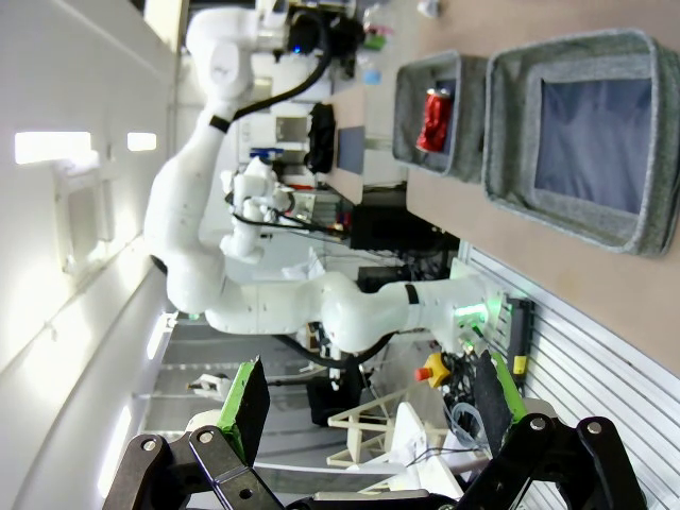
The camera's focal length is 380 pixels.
The spot at <584, 248> sits 43 centimetres from the camera.
By my estimate, the spot at <279, 145> is 620 centimetres from the camera.
By my estimate, the spot at <189, 91> is 538 centimetres from the camera.
Between the spot at <474, 216> and the spot at <149, 135>, the lens is nearest to the spot at <474, 216>.
From the camera's viewpoint, the closer of the spot at <379, 266> and the spot at <170, 315> is the spot at <379, 266>.
The segment joining the spot at <584, 248> and the spot at <149, 135> has a length of 480 centimetres.
